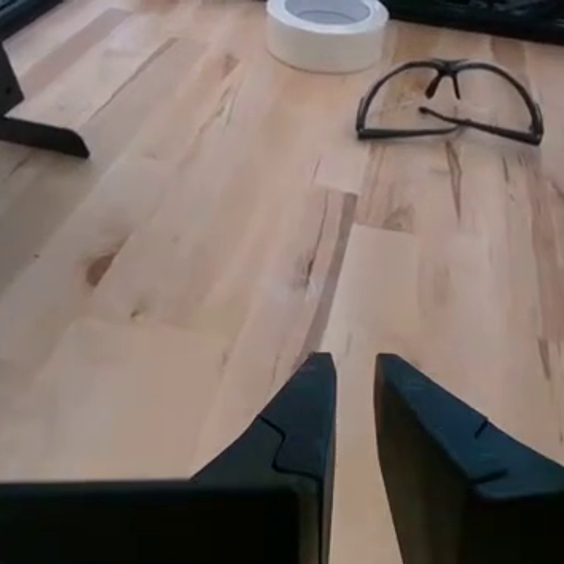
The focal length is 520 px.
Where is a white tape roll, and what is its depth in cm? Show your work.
Pixel: (327, 29)
Opposite edges: (268, 36), (383, 36)
Apparent size = 383 - 268 = 115 px
Physical size ~ 10.7 cm
Depth = focal length * physical size / apparent size = 520 * 10.7 / 115 = 48.4 cm
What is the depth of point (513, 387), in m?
0.264
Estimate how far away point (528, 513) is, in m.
0.048
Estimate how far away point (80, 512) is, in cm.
3.5
